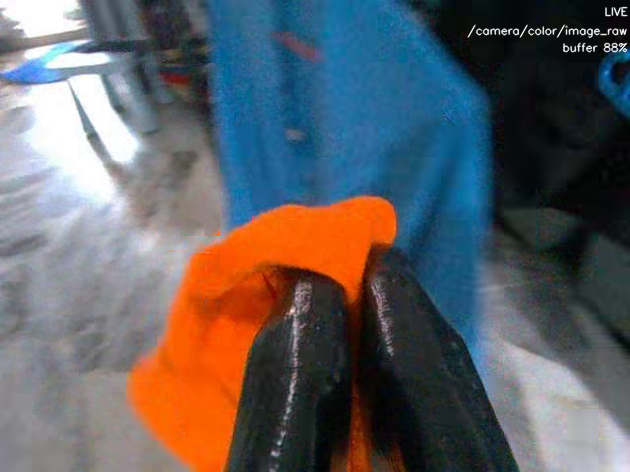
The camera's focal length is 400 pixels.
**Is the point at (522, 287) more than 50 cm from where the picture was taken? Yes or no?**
yes

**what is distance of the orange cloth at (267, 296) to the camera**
8.8 cm or so.

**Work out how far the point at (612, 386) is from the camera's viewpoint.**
The point at (612, 386) sits about 79.5 cm away.

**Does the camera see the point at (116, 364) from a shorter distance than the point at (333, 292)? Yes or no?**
no

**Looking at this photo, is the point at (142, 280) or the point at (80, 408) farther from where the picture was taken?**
The point at (142, 280) sits farther back.

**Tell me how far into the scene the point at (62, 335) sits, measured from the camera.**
Around 93.1 cm.

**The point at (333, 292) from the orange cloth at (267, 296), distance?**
Around 2.4 cm.

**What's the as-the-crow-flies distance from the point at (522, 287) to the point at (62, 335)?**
Just about 109.5 cm.

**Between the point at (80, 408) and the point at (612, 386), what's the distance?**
Close to 109.0 cm.

